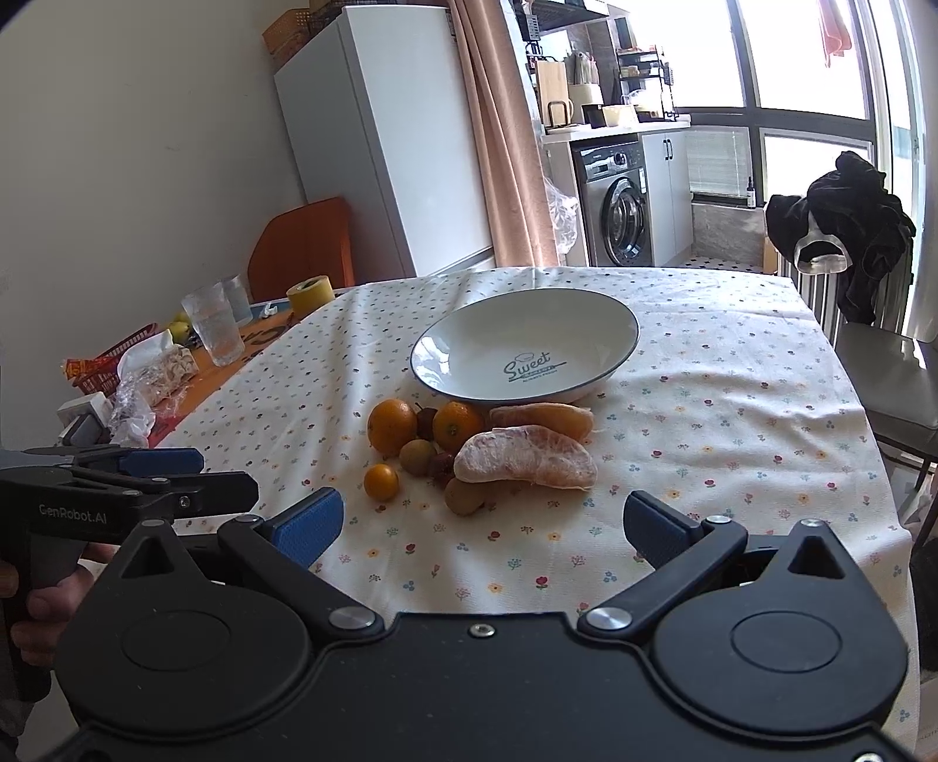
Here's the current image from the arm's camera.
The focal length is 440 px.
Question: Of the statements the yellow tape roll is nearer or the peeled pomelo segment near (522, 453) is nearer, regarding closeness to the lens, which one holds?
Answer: the peeled pomelo segment is nearer

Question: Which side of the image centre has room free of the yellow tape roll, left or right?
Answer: right

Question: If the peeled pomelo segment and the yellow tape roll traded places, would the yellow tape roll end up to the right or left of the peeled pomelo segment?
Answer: right

